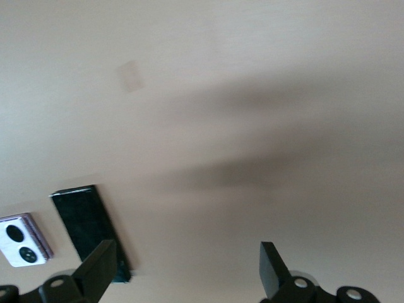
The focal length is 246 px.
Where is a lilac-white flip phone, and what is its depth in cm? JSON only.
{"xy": [22, 240], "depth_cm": 36.9}
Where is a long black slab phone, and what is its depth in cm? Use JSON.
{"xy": [85, 227], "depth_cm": 34.1}
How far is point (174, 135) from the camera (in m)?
0.275
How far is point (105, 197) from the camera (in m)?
0.328
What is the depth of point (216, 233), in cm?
31.1
